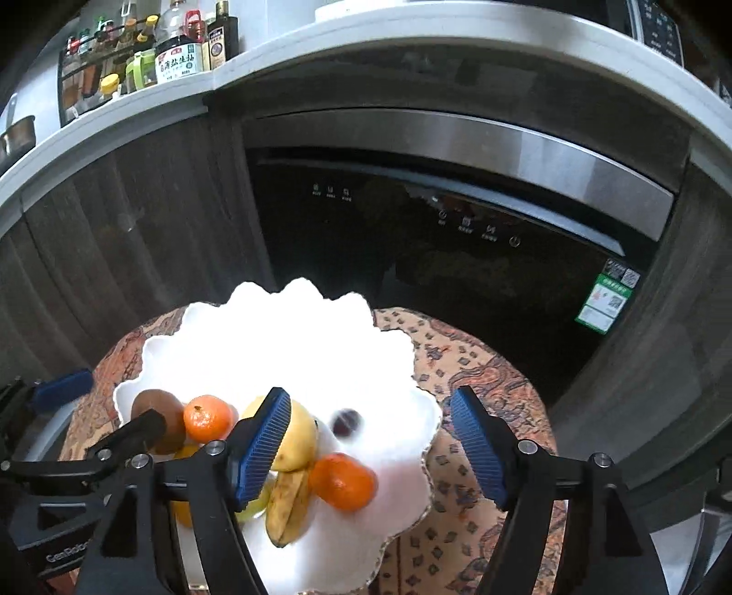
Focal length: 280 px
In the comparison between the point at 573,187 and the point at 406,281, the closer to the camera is the point at 573,187.
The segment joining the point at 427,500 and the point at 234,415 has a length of 0.19 m.
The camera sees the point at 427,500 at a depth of 0.13 m.
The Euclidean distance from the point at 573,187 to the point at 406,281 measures 0.25 m.
